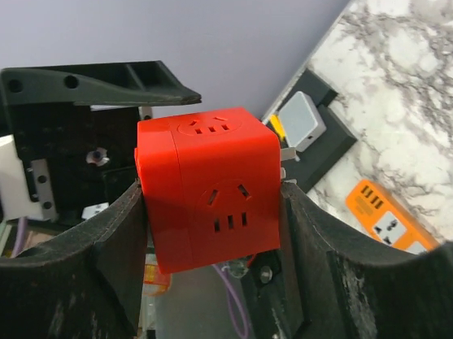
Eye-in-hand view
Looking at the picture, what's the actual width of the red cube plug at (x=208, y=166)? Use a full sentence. To grasp the red cube plug at (x=208, y=166), the gripper must open about 55 mm.
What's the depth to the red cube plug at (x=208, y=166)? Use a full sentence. The red cube plug at (x=208, y=166) has a depth from the camera of 126 mm.
